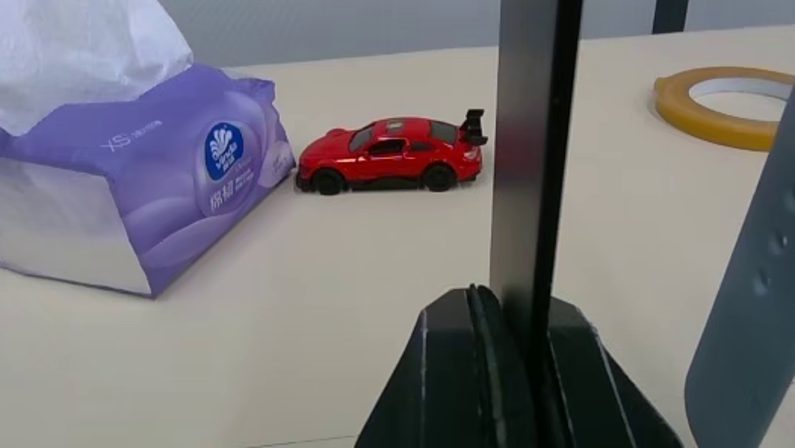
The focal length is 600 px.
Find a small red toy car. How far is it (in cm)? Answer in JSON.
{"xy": [434, 153], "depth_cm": 30.8}
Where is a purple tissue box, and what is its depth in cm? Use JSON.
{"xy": [115, 191], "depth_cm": 21.9}
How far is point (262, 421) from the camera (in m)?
0.192
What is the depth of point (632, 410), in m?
0.064
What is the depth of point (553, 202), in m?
0.063
